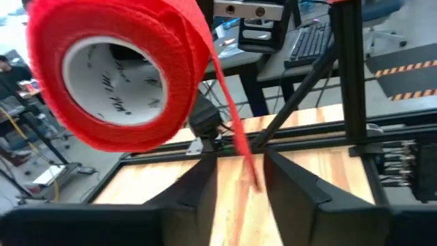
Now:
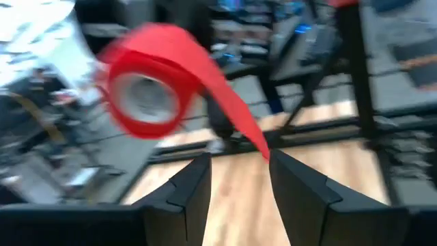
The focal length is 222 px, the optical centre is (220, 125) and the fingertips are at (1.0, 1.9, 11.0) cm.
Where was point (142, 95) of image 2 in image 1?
[107, 80]
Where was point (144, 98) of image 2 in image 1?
[111, 86]
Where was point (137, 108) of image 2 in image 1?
[108, 102]
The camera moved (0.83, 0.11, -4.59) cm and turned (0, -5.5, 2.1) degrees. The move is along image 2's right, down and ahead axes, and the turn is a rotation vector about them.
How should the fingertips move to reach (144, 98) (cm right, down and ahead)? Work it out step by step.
In image 1: (111, 86)
Lens distortion: small
Corrected for the turn = (111, 86) rotated by (0, 5.5, -2.1) degrees = (135, 91)
Disparity in x = 135 − 144 = -9 px, too small to triangulate
Depth ≈ 12.1 cm
Right of the camera = (x − centre x) × depth ÷ focal length = (144 − 220) × 12.1 ÷ 222 = -4.1 cm
Down from the camera = (y − centre y) × depth ÷ focal length = (98 − 125) × 12.1 ÷ 222 = -1.5 cm
Offset = (right, down, depth) − fingertips = (-4.1, -1.5, 12.1) − (1.0, 1.9, 11.0) = (-5.1, -3.4, 1.1) cm
Would the fingertips close on that exact spot? no
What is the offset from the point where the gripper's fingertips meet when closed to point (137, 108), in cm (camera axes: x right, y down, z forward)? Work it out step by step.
In image 1: (108, 102)
Lens distortion: small
Corrected for the turn = (108, 102) rotated by (0, 5.5, -2.1) degrees = (133, 107)
Disparity in x = 133 − 137 = -4 px, too small to triangulate
Depth ≈ 12.0 cm
Right of the camera = (x − centre x) × depth ÷ focal length = (137 − 220) × 12.0 ÷ 222 = -4.5 cm
Down from the camera = (y − centre y) × depth ÷ focal length = (108 − 125) × 12.0 ÷ 222 = -0.9 cm
Offset = (right, down, depth) − fingertips = (-4.5, -0.9, 12.0) − (1.0, 1.9, 11.0) = (-5.5, -2.8, 1.0) cm
Would the fingertips close on that exact spot? no
